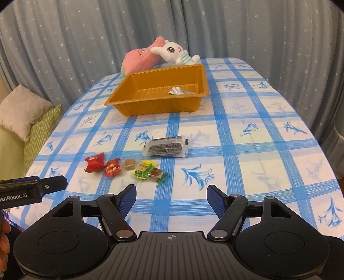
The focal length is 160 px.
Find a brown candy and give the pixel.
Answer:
[156, 173]

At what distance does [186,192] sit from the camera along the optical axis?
24.9cm

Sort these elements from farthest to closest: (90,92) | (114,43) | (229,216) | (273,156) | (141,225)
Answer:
(114,43)
(90,92)
(273,156)
(141,225)
(229,216)

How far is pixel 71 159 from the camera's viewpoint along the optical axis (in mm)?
357

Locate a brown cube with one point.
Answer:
(129, 164)

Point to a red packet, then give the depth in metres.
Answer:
[95, 164], 0.292 metres

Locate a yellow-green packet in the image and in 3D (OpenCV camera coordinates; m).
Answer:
(143, 170), at (-0.051, 0.038, 0.283)

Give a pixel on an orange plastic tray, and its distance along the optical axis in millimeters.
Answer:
[120, 97], 449 millimeters

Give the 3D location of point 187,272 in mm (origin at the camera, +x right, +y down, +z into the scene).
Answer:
(5, 37, 38)

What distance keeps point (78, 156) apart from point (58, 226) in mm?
363

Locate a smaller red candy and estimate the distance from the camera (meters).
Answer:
(112,167), 0.291 meters

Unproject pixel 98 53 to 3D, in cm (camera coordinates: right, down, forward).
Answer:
(-44.2, -57.4, 77.0)

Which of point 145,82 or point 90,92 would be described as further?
point 90,92

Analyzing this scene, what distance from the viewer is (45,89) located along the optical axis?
35.57 inches

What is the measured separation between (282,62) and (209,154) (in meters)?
0.986

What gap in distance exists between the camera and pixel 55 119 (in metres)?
0.880

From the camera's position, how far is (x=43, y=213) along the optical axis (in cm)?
25.0

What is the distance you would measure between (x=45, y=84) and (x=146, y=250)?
1.379 metres

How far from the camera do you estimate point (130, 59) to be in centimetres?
58.8

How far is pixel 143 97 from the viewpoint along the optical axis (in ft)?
1.654

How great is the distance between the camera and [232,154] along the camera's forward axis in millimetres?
284

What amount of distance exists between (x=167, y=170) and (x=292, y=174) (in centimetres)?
23.2

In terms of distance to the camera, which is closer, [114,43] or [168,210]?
[168,210]
